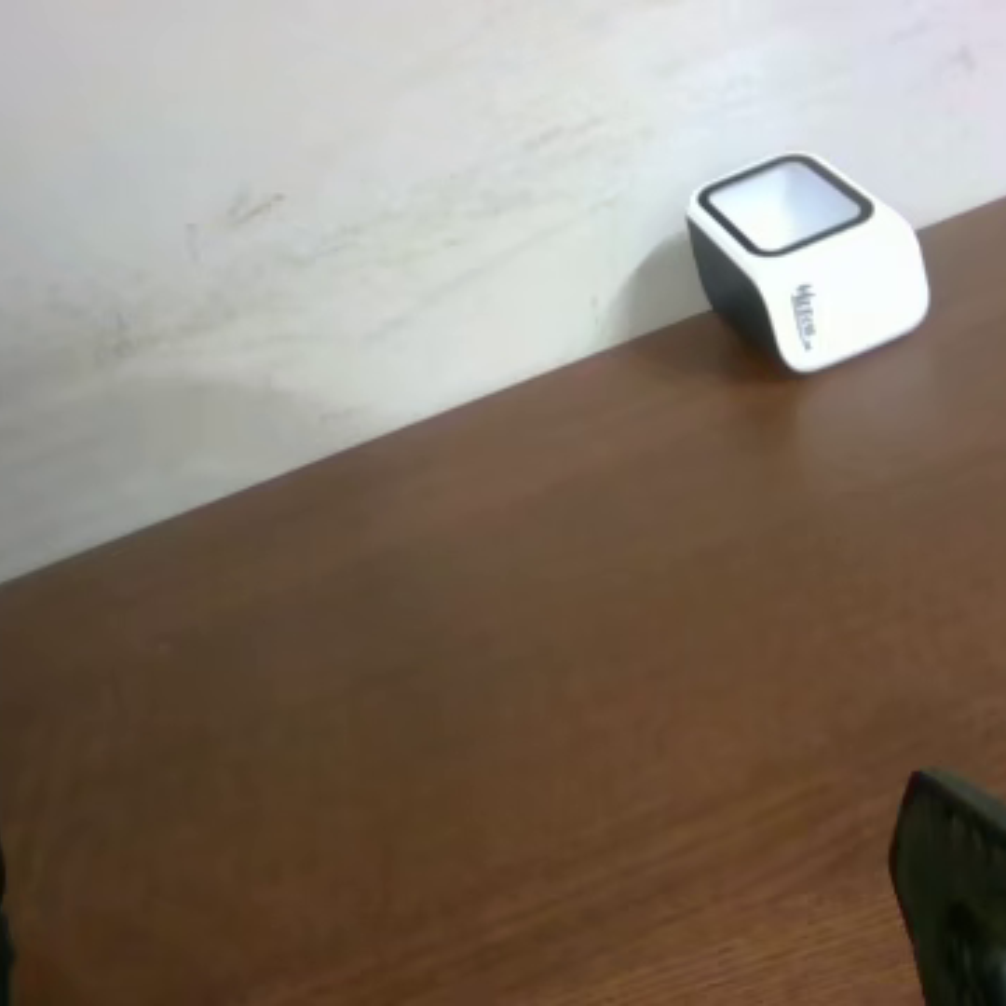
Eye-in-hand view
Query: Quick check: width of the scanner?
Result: about 12.2 centimetres
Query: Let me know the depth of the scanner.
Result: about 47.8 centimetres
